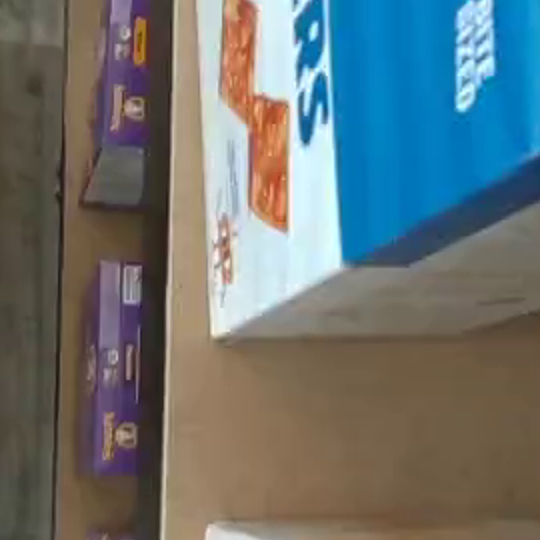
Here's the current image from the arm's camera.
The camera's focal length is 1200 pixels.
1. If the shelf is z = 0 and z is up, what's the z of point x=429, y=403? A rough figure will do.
0 cm
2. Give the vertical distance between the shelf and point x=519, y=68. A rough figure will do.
21 cm
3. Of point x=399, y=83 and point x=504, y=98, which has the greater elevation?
point x=504, y=98
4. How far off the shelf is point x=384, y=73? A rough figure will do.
16 cm
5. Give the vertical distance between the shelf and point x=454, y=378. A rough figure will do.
0 cm
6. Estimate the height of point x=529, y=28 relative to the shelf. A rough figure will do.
21 cm
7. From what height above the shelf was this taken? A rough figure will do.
33 cm
